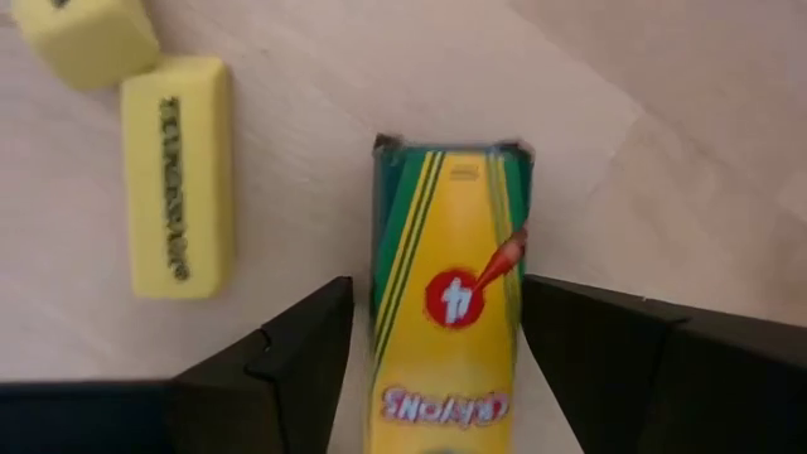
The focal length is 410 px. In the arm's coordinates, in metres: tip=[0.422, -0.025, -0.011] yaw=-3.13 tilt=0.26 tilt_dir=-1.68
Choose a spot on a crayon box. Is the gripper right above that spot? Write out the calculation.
Crayon box: pixel (449, 314)
Going straight down, the gripper lands at: (443, 295)
Gap right in the picture ≈ -0.001 m
Gap up in the picture ≈ 0.000 m
Picture right, in the arm's axes = (cos(yaw), sin(yaw)) = (cos(-3.13), sin(-3.13)) = (-1.000, -0.012)
Picture up, in the arm's axes = (-sin(yaw), cos(yaw)) = (0.012, -1.000)
Move = gap right × picture right + gap up × picture up = -0.001 × (-1.000, -0.012) + 0.000 × (0.012, -1.000) = (0.001, 0.000) m
Goal = tip + move = (0.422, -0.025) + (0.001, 0.000) = (0.423, -0.025) m
Distance to move = √(0.001² + 0.000²) = 0.001 m
Lined up (within 0.02 m)? 0.001 < 0.02, so yes
